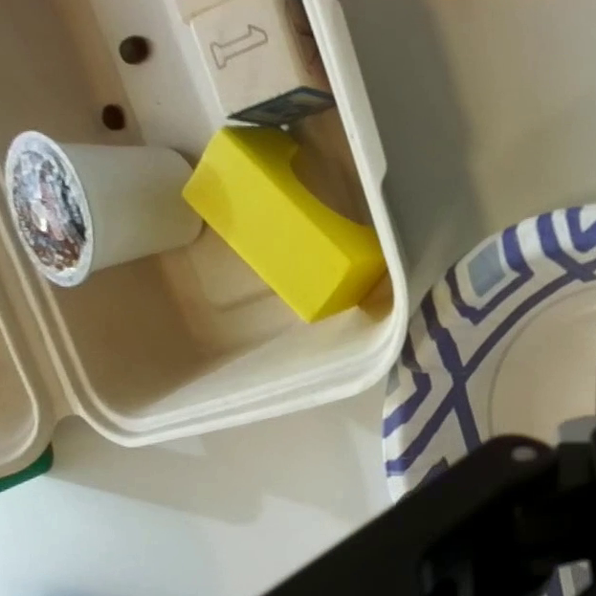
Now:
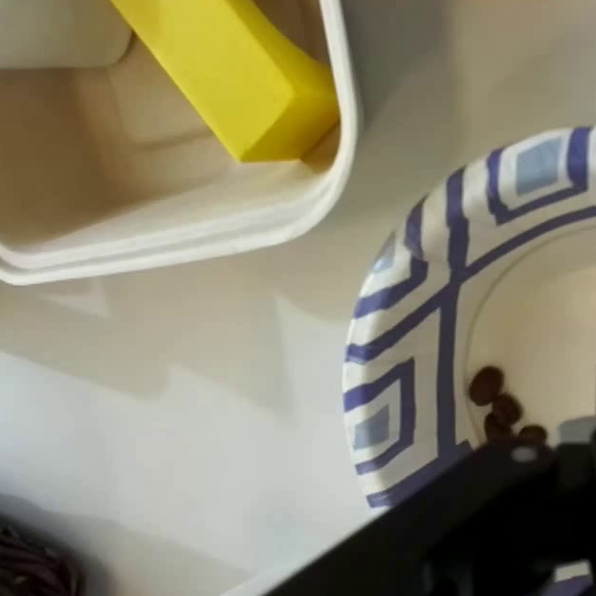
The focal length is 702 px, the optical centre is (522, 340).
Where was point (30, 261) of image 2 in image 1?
[140, 425]
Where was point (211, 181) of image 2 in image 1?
[283, 331]
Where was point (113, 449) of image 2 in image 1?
[219, 572]
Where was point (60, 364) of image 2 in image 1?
[166, 501]
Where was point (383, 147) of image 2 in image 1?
[428, 287]
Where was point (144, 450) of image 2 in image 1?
[247, 570]
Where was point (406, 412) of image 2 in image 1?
hidden
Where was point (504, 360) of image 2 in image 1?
hidden
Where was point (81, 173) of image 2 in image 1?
[172, 337]
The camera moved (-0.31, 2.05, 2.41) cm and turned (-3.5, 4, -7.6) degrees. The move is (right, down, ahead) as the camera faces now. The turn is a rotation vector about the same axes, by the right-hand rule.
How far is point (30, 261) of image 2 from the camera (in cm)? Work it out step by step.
In image 1: (140, 425)
Lens distortion: small
With the camera's turn undone = (140, 425) rotated by (3.5, -4, 7.6) degrees = (70, 328)
Disparity in y = 328 - 261 = 67 px
Pixels from centre = 328 - 340 = -12 px
Depth = (focal length * move down - pixels from centre * move ahead) / disparity = (702 * 2.05 - (-12) * 2.41) / 67 = (1439.1 - (-28.92)) / 67 = 1468.02 / 67 = 21.9 cm
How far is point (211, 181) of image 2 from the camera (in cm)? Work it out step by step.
In image 1: (283, 331)
Lens distortion: small
With the camera's turn undone = (283, 331) rotated by (3.5, -4, 7.6) degrees = (232, 251)
Disparity in y = 251 - 181 = 70 px
Pixels from centre = 251 - 340 = -89 px
Depth = (focal length * move down - pixels from centre * move ahead) / disparity = (702 * 2.05 - (-89) * 2.41) / 70 = (1439.1 - (-214.49)) / 70 = 1653.59 / 70 = 23.6 cm
